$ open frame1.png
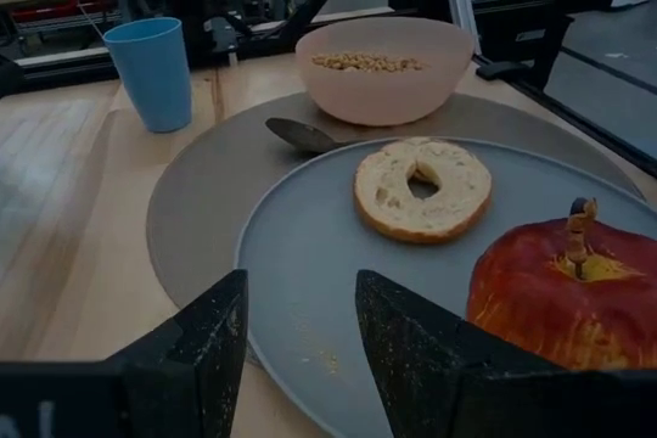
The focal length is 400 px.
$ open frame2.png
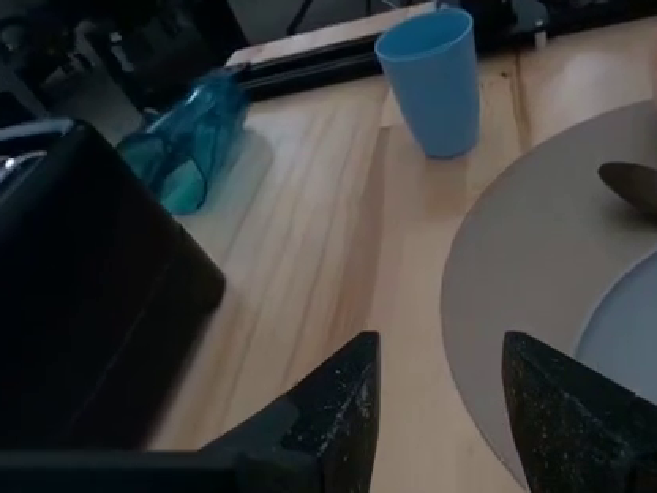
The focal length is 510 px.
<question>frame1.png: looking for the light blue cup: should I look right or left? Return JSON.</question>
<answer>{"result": "left"}</answer>
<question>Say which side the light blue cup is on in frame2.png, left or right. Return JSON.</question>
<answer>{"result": "right"}</answer>
